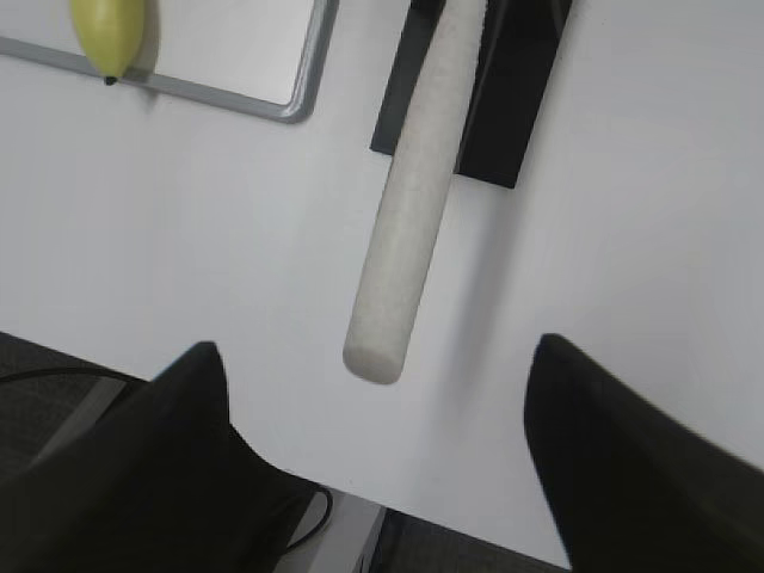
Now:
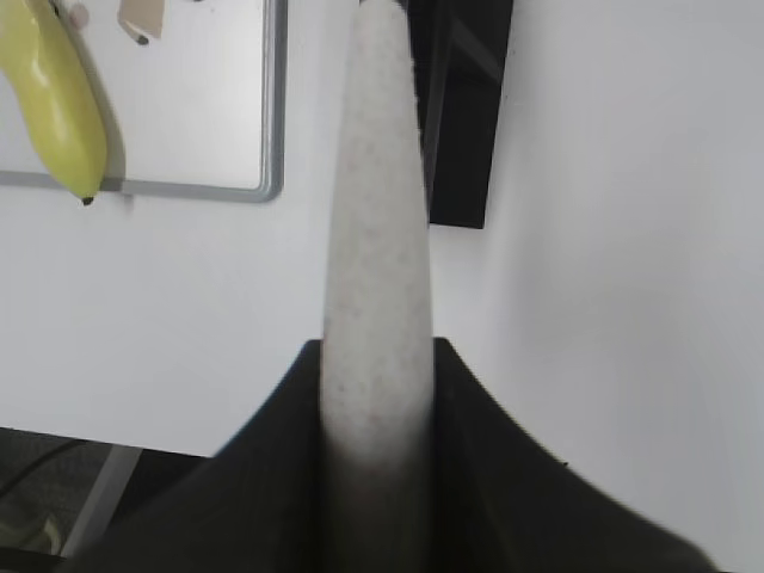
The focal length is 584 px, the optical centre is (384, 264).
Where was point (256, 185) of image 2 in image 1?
[286, 101]
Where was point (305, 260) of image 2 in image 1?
[320, 193]
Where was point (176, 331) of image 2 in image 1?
[169, 245]
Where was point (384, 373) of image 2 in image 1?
moved
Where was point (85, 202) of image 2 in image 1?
[107, 82]
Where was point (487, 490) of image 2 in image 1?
on the gripper
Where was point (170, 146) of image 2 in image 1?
[207, 46]
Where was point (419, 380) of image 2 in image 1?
moved
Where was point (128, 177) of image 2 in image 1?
[156, 70]
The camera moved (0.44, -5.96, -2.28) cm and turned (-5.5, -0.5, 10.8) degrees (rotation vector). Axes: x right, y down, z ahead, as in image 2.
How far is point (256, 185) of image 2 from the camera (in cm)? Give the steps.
Match in image 1: (286, 101)
Lens distortion: small
Without the rotation = (286, 101) rotated by (5.5, 0.5, -10.8) degrees = (253, 61)
Parallax in y = 61 - 185 = -124 px
Pixels from centre = 61 - 264 = -203 px
Depth = (focal length * move down - pixels from centre * move ahead) / parallax = (584 * (-5.96) - (-203) * (-2.28)) / (-124) = (-3480.64 - 462.84) / (-124) = -3943.48 / (-124) = 31.8 cm
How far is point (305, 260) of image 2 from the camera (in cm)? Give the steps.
Match in image 1: (320, 193)
Lens distortion: small
Without the rotation = (320, 193) rotated by (5.5, 0.5, -10.8) degrees = (307, 149)
Parallax in y = 149 - 260 = -111 px
Pixels from centre = 149 - 264 = -115 px
Depth = (focal length * move down - pixels from centre * move ahead) / parallax = (584 * (-5.96) - (-115) * (-2.28)) / (-111) = (-3480.64 - 262.2) / (-111) = -3742.84 / (-111) = 33.7 cm
